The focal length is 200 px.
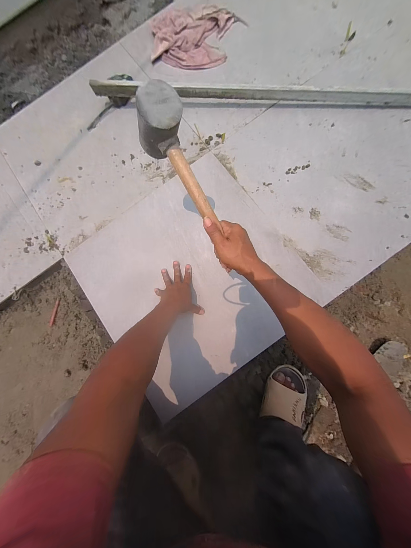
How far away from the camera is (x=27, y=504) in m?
0.14

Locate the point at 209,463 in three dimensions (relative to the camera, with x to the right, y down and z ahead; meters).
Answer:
(0.012, 0.509, 0.526)

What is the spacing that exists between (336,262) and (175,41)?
908mm

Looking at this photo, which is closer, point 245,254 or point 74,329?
point 245,254

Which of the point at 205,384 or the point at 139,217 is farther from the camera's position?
the point at 139,217

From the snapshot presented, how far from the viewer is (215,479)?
51.1 centimetres

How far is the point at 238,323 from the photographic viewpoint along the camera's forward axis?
56.9cm

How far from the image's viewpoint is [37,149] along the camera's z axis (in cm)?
70.2

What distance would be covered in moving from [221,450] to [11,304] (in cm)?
81.9

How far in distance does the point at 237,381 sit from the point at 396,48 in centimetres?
111.5

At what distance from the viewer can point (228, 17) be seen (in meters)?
0.66

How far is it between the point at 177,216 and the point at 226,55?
58.8 centimetres

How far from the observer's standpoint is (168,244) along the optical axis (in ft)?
2.02

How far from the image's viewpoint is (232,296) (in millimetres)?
579

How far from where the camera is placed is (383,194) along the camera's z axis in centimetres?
57.0

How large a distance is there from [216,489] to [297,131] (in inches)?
41.03

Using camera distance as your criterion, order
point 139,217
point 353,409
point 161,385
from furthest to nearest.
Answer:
point 139,217, point 161,385, point 353,409

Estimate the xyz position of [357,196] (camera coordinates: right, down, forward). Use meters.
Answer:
(0.444, -0.227, 0.574)

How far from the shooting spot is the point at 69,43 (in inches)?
30.59

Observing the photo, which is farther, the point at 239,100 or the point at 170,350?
the point at 239,100

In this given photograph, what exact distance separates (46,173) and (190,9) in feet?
2.49

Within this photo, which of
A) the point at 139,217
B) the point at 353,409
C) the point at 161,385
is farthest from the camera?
the point at 139,217

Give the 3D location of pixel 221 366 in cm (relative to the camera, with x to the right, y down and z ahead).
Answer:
(4.4, 26.3, 55.7)
